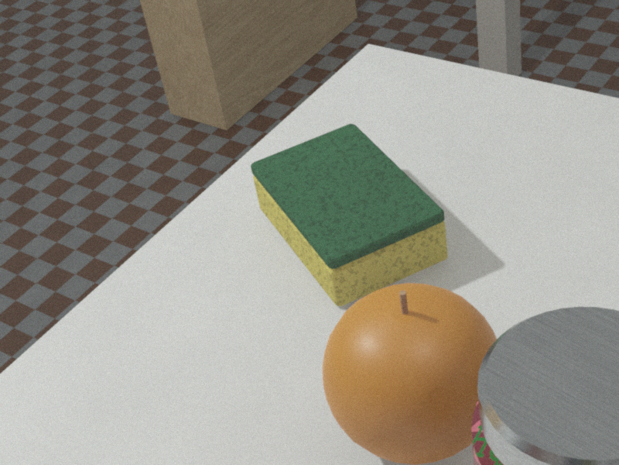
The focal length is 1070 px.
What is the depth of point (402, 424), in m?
0.390
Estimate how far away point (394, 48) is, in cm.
244.6
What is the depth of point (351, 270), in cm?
49.2
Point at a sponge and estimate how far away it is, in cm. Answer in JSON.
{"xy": [350, 213], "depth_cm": 50.8}
